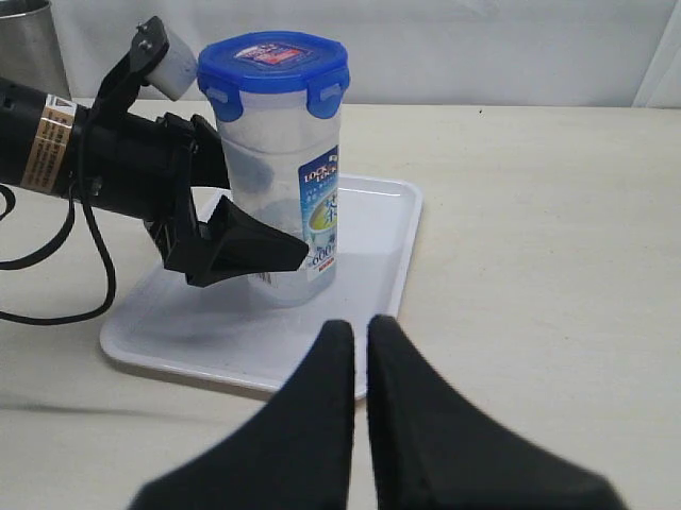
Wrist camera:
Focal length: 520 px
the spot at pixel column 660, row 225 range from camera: 481 millimeters.
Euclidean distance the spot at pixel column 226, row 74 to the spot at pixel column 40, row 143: 101 millimeters.
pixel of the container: column 283, row 180
